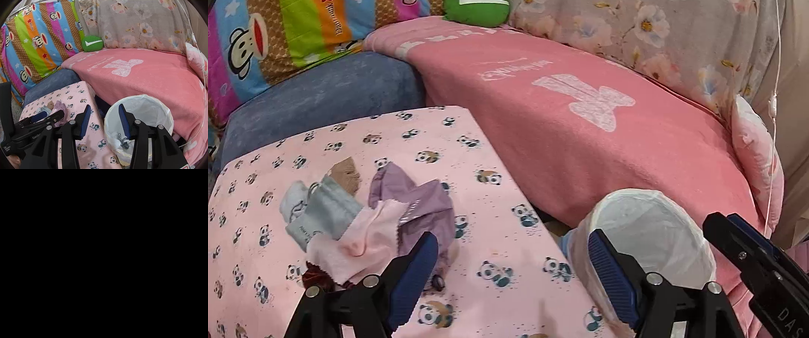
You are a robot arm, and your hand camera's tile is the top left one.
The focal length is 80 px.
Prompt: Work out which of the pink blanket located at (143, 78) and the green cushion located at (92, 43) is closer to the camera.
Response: The pink blanket is nearer.

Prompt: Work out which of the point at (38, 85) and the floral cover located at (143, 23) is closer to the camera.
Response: The floral cover located at (143, 23) is nearer.

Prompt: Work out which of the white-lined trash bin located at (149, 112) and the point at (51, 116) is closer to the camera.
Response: The point at (51, 116) is nearer.

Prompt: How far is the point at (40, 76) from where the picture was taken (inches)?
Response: It's about 32.2 in away.

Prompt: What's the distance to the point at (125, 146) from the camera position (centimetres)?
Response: The point at (125, 146) sits about 33.7 cm away.

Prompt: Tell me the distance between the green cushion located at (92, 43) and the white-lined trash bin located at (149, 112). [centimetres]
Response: Around 118.8 cm, point to point.

